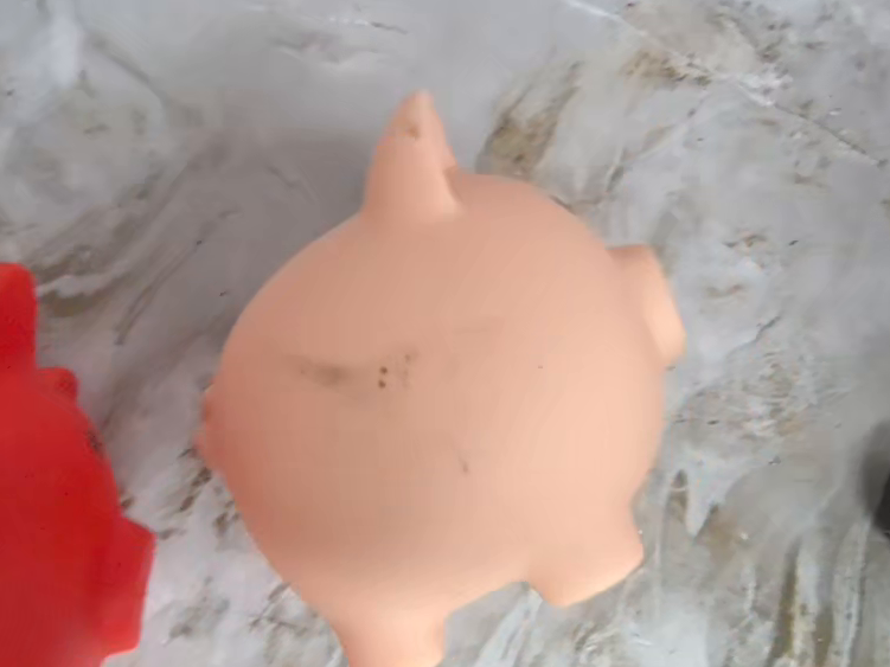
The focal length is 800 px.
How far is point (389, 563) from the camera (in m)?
0.178
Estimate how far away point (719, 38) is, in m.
0.300
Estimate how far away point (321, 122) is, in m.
0.271
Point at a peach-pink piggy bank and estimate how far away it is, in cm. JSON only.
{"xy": [428, 437], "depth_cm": 16.8}
